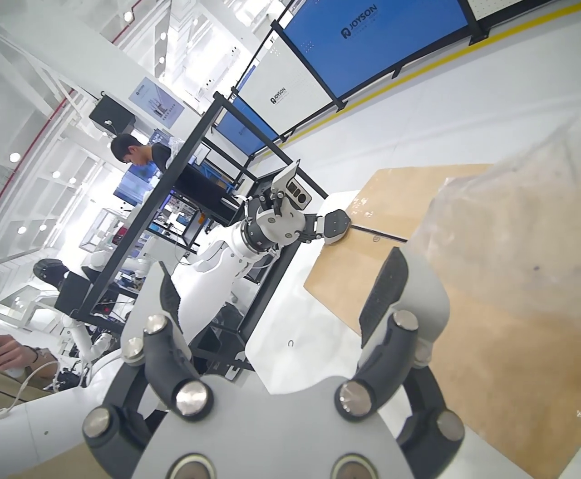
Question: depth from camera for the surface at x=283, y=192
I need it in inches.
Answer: Approximately 12.0 in

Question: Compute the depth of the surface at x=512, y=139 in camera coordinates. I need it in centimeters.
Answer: Approximately 92.7 cm

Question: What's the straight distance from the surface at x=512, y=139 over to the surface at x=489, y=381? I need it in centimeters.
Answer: Approximately 132.3 cm

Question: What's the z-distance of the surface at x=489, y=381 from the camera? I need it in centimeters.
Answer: Approximately 15.1 cm

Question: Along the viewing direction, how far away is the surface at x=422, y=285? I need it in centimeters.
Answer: Approximately 8.0 cm

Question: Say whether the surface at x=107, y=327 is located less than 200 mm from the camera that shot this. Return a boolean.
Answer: False

